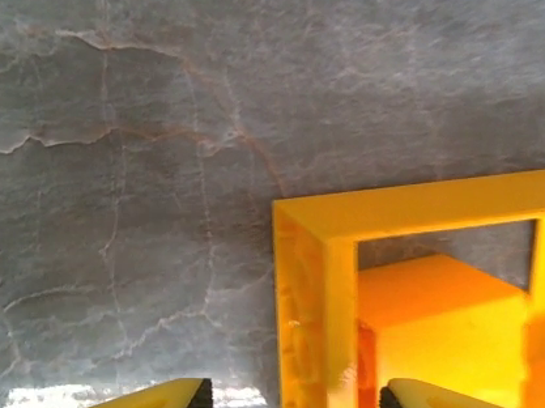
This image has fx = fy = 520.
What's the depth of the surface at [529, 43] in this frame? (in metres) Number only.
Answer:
0.137
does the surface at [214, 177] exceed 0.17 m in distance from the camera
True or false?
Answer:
False.
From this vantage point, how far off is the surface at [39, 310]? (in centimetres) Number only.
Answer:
11.1
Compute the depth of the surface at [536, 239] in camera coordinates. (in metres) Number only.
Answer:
0.150
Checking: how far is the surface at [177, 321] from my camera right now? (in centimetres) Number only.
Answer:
12.1
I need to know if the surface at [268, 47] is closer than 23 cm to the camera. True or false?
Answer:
True.
